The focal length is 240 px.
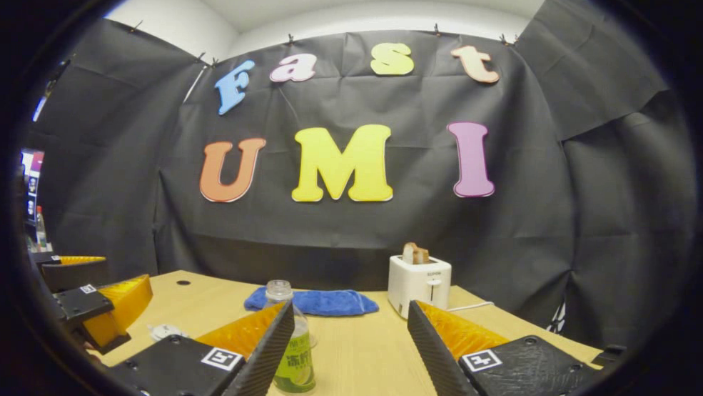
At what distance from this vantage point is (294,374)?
0.687 ft

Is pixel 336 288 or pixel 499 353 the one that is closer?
pixel 499 353

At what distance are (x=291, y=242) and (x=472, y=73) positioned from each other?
1056mm

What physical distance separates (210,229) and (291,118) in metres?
0.585

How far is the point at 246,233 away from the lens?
31.17 inches

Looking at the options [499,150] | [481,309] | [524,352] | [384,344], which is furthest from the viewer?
[499,150]

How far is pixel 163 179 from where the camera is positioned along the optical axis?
855 mm

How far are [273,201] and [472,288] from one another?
0.792m

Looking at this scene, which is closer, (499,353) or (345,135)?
(499,353)

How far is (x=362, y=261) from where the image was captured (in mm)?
756

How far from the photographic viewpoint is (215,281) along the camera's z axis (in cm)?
72.4

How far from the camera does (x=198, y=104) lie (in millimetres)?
923

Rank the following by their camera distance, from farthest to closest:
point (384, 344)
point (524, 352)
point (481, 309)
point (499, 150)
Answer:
point (499, 150) → point (481, 309) → point (384, 344) → point (524, 352)

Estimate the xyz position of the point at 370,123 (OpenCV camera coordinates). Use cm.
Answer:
(7.1, -31.1, 82.0)

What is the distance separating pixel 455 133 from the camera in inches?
29.98

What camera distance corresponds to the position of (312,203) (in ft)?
2.615

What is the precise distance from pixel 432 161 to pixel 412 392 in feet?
2.436

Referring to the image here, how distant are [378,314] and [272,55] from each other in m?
1.304

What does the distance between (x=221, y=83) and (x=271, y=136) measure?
20.42 inches

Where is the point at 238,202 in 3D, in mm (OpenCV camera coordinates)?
(-420, 10, 809)

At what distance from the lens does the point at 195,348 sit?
0.193ft

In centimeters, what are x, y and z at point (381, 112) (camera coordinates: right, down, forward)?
(11.1, -36.4, 82.2)
